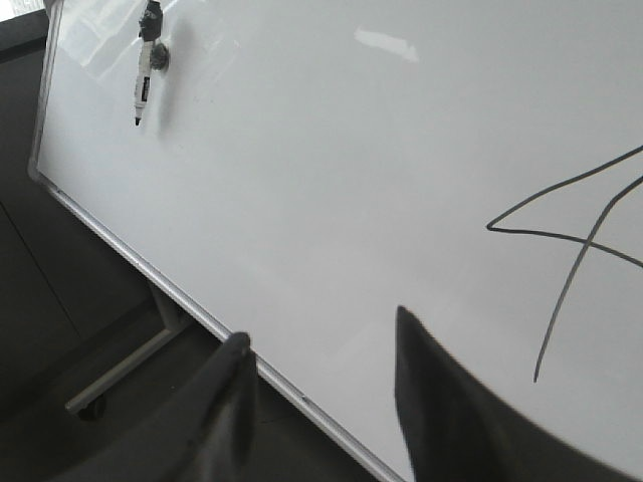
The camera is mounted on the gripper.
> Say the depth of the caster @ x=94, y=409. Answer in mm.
About 1226 mm from the camera.
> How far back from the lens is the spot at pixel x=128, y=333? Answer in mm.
Close to 1324 mm.
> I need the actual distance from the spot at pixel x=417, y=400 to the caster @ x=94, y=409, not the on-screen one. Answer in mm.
Somewhere around 1329 mm.
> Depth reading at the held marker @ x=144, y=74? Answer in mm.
About 558 mm from the camera.
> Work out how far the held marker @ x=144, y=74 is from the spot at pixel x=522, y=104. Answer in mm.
Close to 407 mm.
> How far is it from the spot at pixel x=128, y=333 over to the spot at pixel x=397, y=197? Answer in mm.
Somewhere around 1119 mm.
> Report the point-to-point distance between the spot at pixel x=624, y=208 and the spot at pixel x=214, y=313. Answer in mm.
My estimate is 409 mm.
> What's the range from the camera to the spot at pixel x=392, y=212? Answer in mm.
The camera is 415 mm from the spot at pixel x=392, y=212.
